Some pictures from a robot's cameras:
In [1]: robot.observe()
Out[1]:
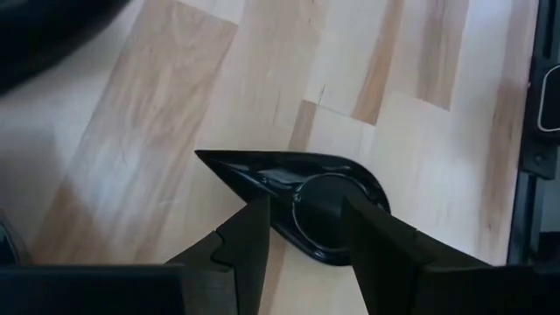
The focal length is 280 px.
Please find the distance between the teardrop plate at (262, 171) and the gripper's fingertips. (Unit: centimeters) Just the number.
2.7
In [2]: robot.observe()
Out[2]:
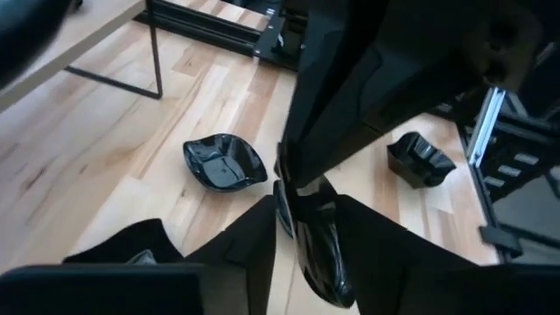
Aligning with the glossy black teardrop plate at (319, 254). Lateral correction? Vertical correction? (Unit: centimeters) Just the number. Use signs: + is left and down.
[-0.4, 1.5]
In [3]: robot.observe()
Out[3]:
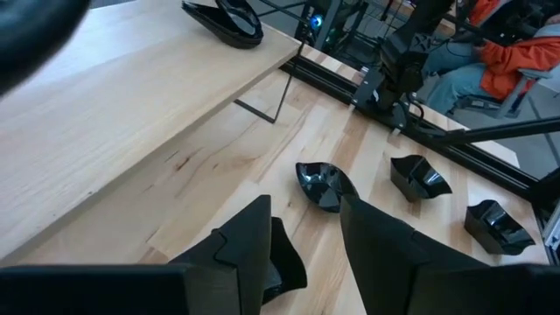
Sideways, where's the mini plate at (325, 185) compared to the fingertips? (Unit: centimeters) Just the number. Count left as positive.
-5.2
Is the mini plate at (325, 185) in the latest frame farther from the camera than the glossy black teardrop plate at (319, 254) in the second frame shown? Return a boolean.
True
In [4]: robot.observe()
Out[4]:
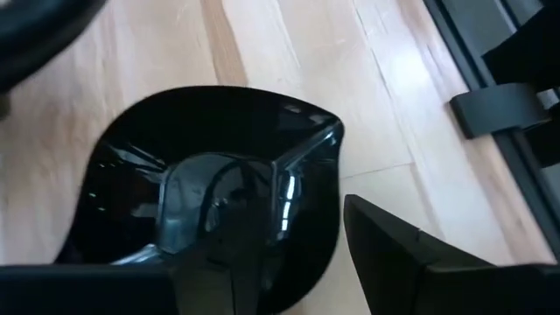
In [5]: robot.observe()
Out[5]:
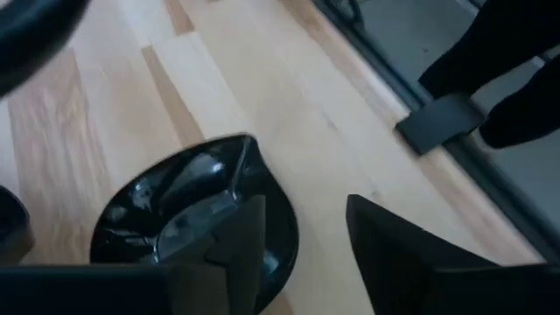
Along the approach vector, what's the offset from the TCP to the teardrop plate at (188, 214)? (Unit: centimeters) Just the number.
2.8
